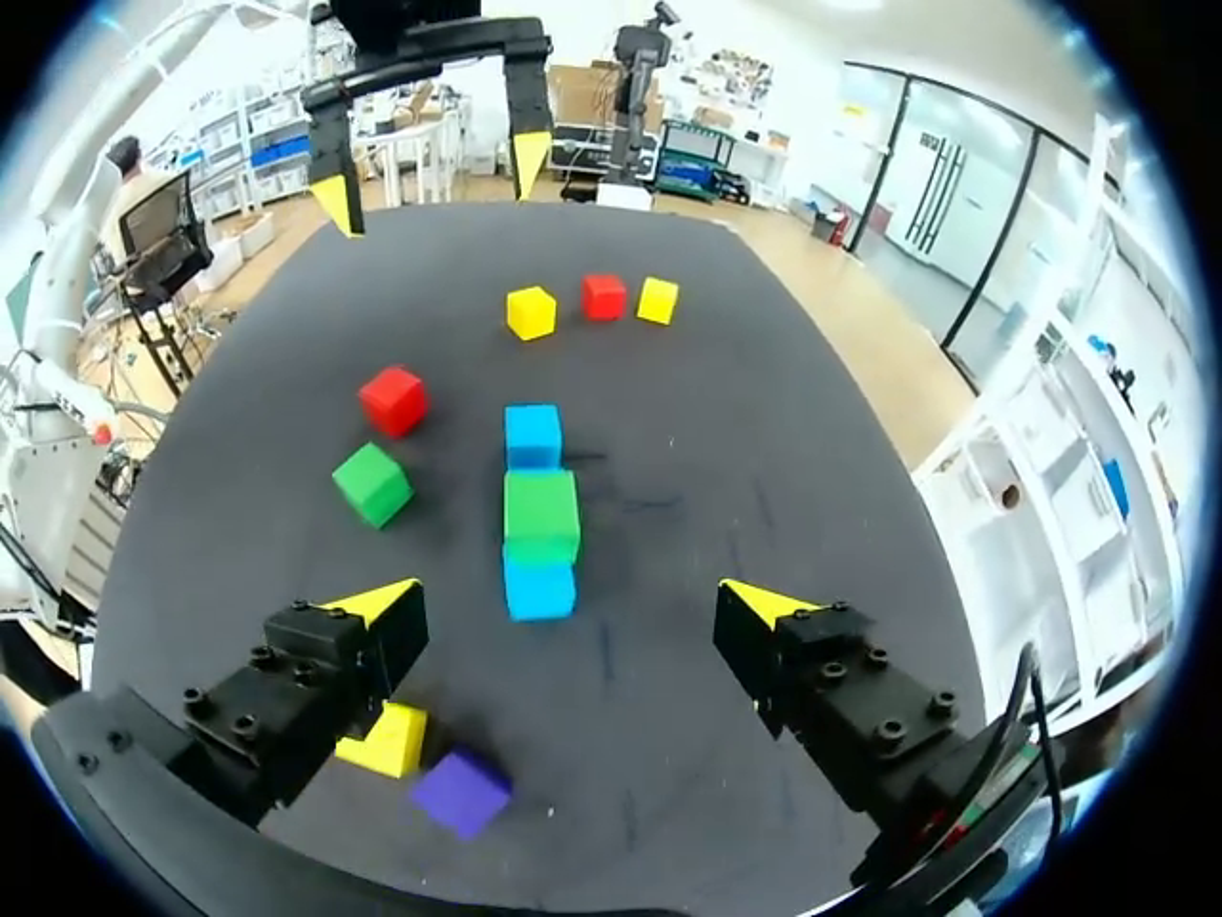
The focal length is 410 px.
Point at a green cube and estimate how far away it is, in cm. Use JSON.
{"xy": [371, 478], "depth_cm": 19.0}
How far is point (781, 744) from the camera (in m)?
0.15
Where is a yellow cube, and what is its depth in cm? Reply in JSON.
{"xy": [527, 306], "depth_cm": 30.2}
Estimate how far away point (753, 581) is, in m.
0.21
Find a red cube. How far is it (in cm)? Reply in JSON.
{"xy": [392, 396], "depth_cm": 22.8}
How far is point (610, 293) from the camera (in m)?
0.33
